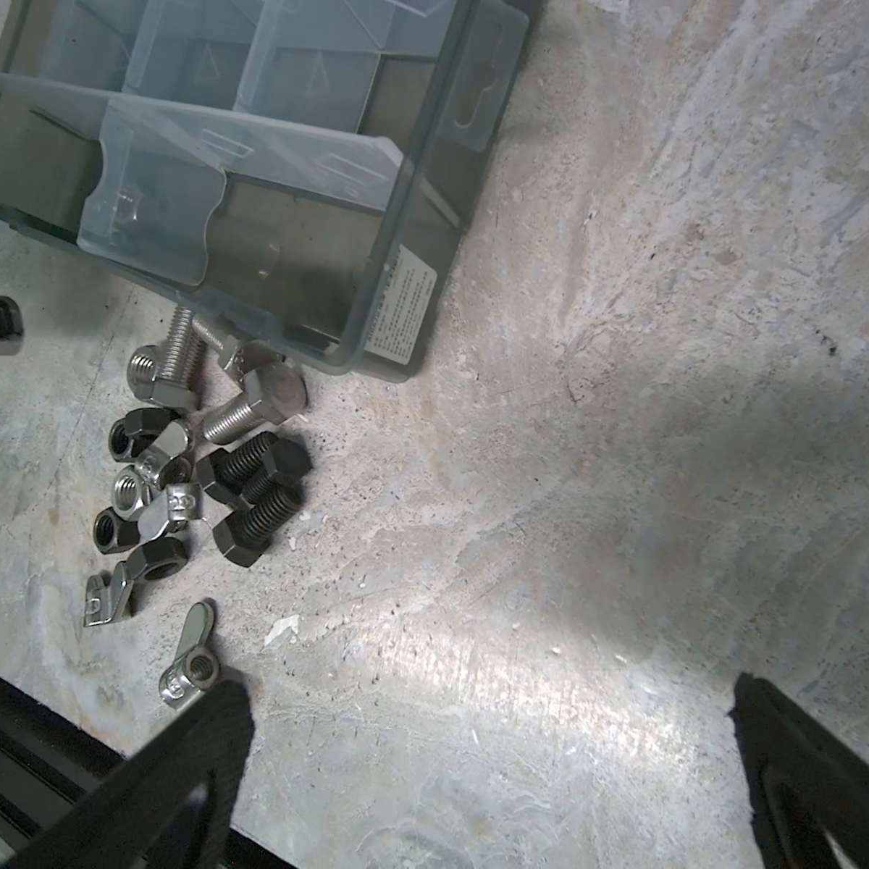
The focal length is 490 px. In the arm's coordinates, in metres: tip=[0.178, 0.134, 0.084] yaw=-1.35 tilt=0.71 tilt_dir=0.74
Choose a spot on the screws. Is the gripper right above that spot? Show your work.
Screws: pixel (255, 410)
Spot straight below the gripper: (570, 618)
Offset right in the picture ~ -0.127 m
Offset up in the picture ~ 0.073 m
Picture right, in the arm's axes = (cos(yaw), sin(yaw)) = (cos(-1.35), sin(-1.35)) = (0.219, -0.976)
Picture up, in the arm's axes = (-sin(yaw), cos(yaw)) = (0.976, 0.219)
Move = offset right * picture right + offset up * picture up = -0.127 * (0.219, -0.976) + 0.073 * (0.976, 0.219) = (0.043, 0.140) m
Goal = tip + move = (0.178, 0.134) + (0.043, 0.140) = (0.221, 0.274) m
Distance to move = sqrt(0.043**2 + 0.140**2) = 0.146 m
Lined up (within 0.02 m)? 0.146 >= 0.02, so no
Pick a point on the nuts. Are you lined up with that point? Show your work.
Nuts: pixel (129, 437)
Spot straight below the gripper: (570, 618)
Offset right in the picture ~ -0.218 m
Offset up in the picture ~ 0.067 m
Picture right, in the arm's axes = (cos(yaw), sin(yaw)) = (cos(-1.35), sin(-1.35)) = (0.219, -0.976)
Picture up, in the arm's axes = (-sin(yaw), cos(yaw)) = (0.976, 0.219)
Move = offset right * picture right + offset up * picture up = -0.218 * (0.219, -0.976) + 0.067 * (0.976, 0.219) = (0.018, 0.227) m
Goal = tip + move = (0.178, 0.134) + (0.018, 0.227) = (0.196, 0.361) m
Distance to move = sqrt(0.018**2 + 0.227**2) = 0.228 m
Lined up (within 0.02 m)? 0.228 >= 0.02, so no
